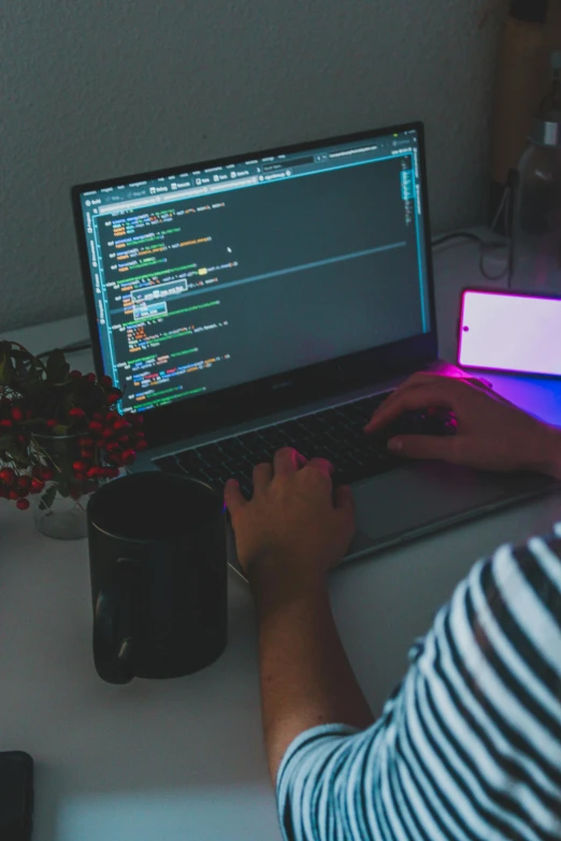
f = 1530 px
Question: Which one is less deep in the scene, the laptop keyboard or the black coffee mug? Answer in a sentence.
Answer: Comparing the laptop keyboard with the black coffee mug, the nearer to the camera is the black coffee mug.

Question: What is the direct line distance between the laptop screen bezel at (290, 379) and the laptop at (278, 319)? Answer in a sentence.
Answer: The laptop at (278, 319) lies at a distance from the laptop screen bezel at (290, 379) of about 48 millimetres.

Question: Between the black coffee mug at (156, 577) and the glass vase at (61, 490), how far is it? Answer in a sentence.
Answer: The segment joining the glass vase at (61, 490) and the black coffee mug at (156, 577) has a length of 146 millimetres.

